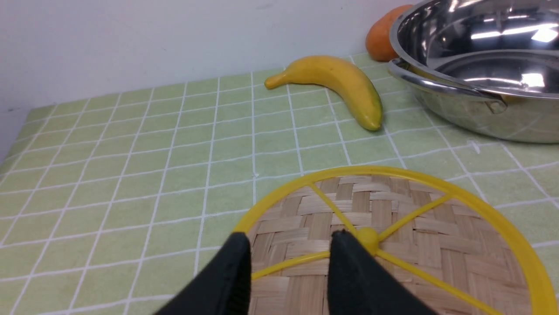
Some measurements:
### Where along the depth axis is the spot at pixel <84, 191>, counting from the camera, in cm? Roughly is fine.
39cm

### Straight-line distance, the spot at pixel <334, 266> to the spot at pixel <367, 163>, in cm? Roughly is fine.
27cm

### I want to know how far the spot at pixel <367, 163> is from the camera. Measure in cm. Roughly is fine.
37cm

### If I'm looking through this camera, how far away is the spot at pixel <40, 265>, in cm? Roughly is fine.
32cm

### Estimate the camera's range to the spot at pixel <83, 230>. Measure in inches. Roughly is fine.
14in

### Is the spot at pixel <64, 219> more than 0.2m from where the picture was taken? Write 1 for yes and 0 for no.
1

